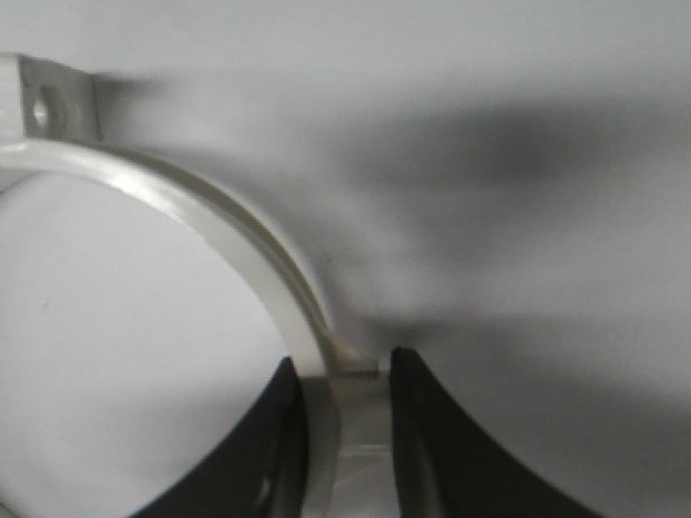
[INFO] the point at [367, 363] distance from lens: 12 centimetres
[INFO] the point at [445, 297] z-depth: 13 centimetres
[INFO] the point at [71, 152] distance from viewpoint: 11 centimetres
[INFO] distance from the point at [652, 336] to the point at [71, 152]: 14 centimetres
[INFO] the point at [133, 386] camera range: 15 centimetres
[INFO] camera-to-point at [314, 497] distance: 10 centimetres
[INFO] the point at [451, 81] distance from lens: 13 centimetres
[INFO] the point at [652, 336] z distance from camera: 13 centimetres
